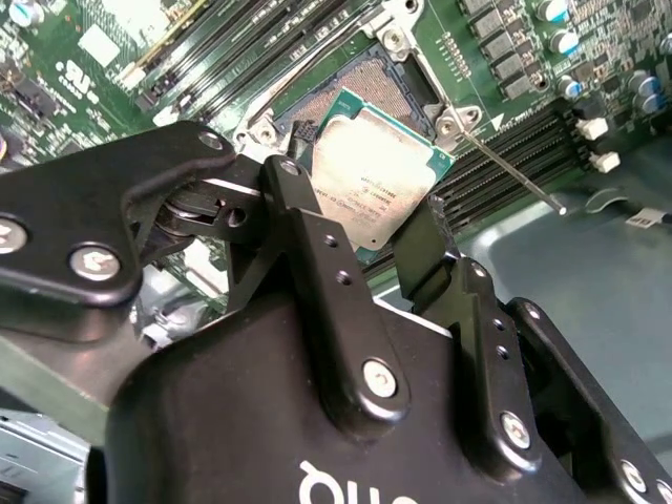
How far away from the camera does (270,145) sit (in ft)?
0.65

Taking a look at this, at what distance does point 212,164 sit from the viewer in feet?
0.33

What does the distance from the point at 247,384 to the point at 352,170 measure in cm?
9.8

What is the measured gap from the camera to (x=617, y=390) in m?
0.14

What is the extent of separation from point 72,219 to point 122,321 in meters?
0.02

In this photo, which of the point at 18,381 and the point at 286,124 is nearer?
the point at 18,381

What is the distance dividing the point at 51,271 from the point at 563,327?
0.18 m

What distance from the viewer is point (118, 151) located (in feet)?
0.28

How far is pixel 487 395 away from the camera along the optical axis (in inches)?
2.99

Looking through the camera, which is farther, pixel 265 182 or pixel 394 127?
pixel 394 127

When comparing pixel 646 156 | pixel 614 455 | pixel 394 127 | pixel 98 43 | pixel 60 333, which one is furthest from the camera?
pixel 646 156

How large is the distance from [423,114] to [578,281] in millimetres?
102

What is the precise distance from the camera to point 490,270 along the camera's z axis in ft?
0.72

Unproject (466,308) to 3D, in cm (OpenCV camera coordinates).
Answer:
(3.3, 1.4, 10.4)

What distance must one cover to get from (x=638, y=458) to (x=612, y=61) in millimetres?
170

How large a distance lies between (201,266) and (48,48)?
115 millimetres

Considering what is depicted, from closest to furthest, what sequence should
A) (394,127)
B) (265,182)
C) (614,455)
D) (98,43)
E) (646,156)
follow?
(614,455)
(265,182)
(394,127)
(98,43)
(646,156)

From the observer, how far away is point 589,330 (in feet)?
0.54

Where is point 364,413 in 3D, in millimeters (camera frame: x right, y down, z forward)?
(5, 24, 61)

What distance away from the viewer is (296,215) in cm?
9.5

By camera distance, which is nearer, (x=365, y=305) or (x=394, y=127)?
(x=365, y=305)

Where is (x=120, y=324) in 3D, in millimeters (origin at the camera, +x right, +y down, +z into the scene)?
(-34, 12, 66)

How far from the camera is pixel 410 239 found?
0.15 meters
